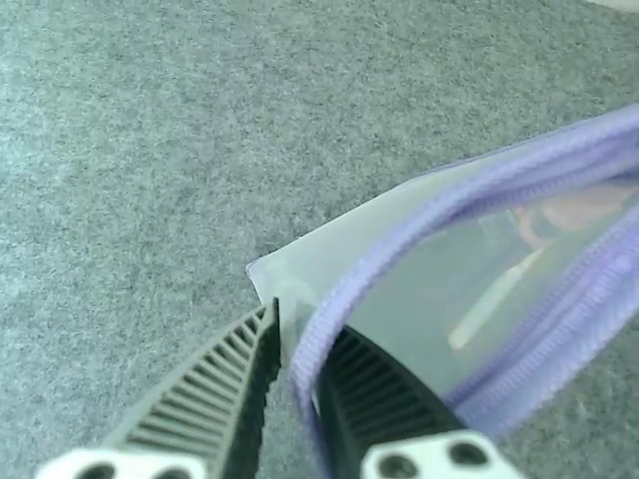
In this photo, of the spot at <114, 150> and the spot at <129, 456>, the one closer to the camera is the spot at <129, 456>.
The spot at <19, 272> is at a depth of 0.23m.
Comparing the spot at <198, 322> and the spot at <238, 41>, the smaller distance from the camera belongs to the spot at <198, 322>.
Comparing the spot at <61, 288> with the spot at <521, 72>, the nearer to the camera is the spot at <61, 288>.
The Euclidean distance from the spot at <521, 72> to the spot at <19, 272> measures 0.33m.
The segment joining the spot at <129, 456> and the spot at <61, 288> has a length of 0.18m.
